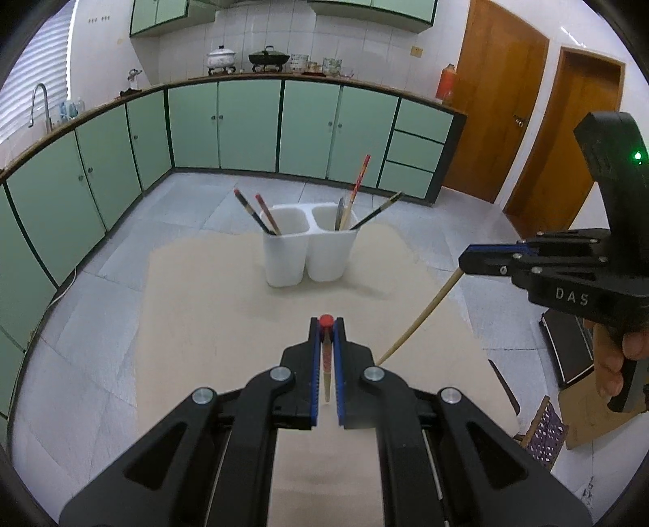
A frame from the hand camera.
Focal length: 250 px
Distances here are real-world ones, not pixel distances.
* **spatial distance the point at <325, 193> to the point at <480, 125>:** 1.59 metres
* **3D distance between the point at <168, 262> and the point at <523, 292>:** 1.84 metres
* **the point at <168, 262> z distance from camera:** 0.43 metres
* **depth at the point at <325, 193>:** 1.69 metres
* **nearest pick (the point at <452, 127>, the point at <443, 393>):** the point at <443, 393>
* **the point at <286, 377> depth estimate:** 0.07 metres
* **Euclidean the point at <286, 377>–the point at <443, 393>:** 0.05 metres
